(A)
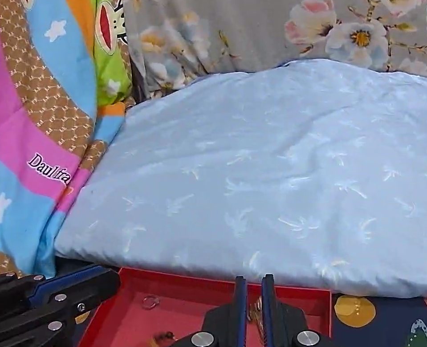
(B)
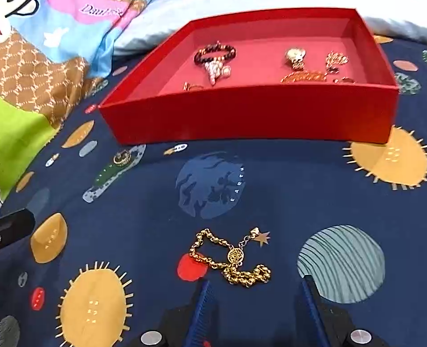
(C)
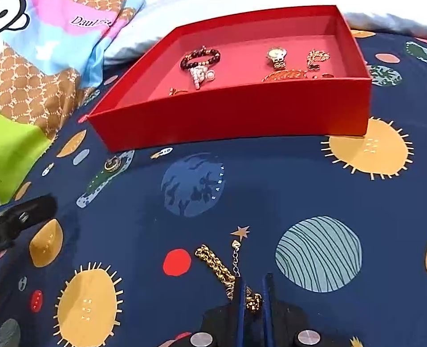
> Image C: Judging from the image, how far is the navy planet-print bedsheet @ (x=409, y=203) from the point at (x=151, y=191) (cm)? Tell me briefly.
approx 18.9 cm
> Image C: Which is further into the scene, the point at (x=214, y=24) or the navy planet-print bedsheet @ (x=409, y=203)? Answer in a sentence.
The more distant is the point at (x=214, y=24).
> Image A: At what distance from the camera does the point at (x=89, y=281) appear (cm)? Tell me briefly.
Around 14.2 cm.
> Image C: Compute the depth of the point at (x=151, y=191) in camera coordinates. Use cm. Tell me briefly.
Maybe 21.9 cm.
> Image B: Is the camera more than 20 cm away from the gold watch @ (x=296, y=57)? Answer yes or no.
yes
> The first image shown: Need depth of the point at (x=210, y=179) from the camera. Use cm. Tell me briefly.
Depth: 45.0 cm.
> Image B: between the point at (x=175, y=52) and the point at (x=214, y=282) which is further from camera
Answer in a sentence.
The point at (x=175, y=52) is further away.
